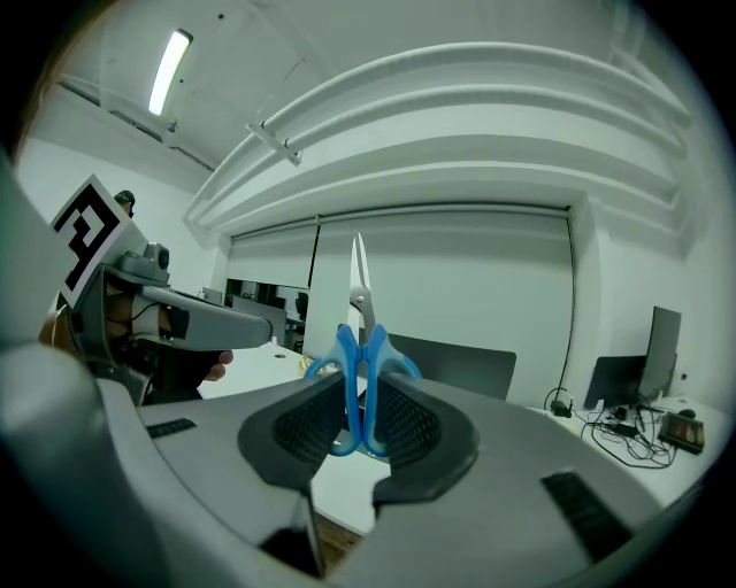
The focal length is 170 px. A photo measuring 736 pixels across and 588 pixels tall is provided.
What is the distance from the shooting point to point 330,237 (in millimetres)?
1358

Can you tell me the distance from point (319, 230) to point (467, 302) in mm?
1264

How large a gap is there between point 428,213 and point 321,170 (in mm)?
829

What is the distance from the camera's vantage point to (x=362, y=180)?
3.361 ft

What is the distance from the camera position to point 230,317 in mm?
105

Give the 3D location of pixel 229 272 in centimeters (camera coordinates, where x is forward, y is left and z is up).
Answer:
(216.7, 201.8, 26.4)

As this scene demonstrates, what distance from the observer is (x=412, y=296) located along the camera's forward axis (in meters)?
1.014

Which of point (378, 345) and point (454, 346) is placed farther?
point (454, 346)

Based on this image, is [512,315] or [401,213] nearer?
[512,315]

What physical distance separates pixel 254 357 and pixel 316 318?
56.1 cm

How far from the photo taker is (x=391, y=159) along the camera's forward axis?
3.081 ft

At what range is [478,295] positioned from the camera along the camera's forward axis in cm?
84.7

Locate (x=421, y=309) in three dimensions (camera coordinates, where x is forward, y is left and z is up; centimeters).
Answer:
(98.0, -32.3, -11.1)

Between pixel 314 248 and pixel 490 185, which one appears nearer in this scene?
pixel 490 185

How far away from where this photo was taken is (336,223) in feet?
4.441

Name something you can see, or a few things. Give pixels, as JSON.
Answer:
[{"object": "scissors", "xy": [359, 345]}]

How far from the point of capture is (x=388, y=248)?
3.683 feet

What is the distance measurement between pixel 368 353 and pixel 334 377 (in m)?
0.025
